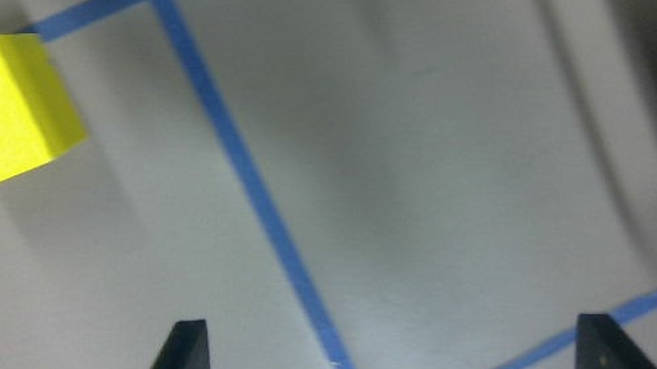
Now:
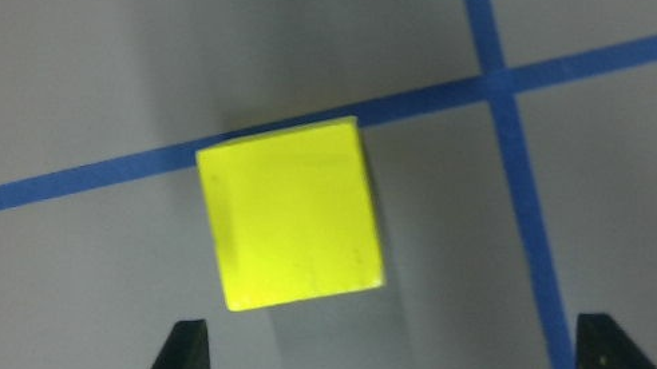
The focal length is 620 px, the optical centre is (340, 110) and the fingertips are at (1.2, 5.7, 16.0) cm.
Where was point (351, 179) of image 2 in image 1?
[3, 83]
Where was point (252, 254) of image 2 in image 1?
out of view
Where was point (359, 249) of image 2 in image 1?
[26, 137]
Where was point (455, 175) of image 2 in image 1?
[137, 66]
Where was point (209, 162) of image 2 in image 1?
out of view
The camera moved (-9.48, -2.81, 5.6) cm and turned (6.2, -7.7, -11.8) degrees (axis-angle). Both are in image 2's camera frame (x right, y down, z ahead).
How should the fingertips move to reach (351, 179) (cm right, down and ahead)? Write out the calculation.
Same point in image 1: (3, 83)
Lens distortion: small
Corrected for the turn = (3, 83) rotated by (-6.2, 7.7, 11.8) degrees = (110, 94)
Disparity in x = 110 - 351 = -241 px
Pixels from centre = 110 - 340 = -230 px
Depth = (focal length * move right - pixels from centre * move ahead) / disparity = (620 * (-9.48) - (-230) * 5.6) / (-241) = (-5877.6 - (-1288)) / (-241) = -4589.6 / (-241) = 19.0 cm
Right of the camera = (x - centre x) * depth / focal length = (351 - 340) * 19.0 / 620 = 0.3 cm
Down from the camera = (y - centre y) * depth / focal length = (179 - 110) * 19.0 / 620 = 2.1 cm
Offset = (right, down, depth) - fingertips = (0.3, 2.1, 19.0) - (1.2, 5.7, 16.0) = (-0.9, -3.6, 3.0) cm
Is that point where the fingertips would close? no
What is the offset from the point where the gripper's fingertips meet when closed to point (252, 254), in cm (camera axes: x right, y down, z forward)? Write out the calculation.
Same point in image 1: out of view, so can't triangulate
Depth by eye: about 19.1 cm
Right of the camera = (x - centre x) * depth / focal length = (252 - 340) * 19.1 / 620 = -2.7 cm
Down from the camera = (y - centre y) * depth / focal length = (254 - 110) * 19.1 / 620 = 4.4 cm
Offset = (right, down, depth) - fingertips = (-2.7, 4.4, 19.1) - (1.2, 5.7, 16.0) = (-3.9, -1.3, 3.1) cm
Is that point where the fingertips would close? no
